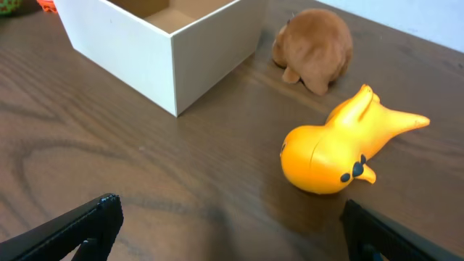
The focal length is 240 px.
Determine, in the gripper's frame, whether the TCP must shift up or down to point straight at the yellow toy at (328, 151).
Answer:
down
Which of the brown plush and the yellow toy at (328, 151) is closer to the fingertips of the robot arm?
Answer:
the yellow toy
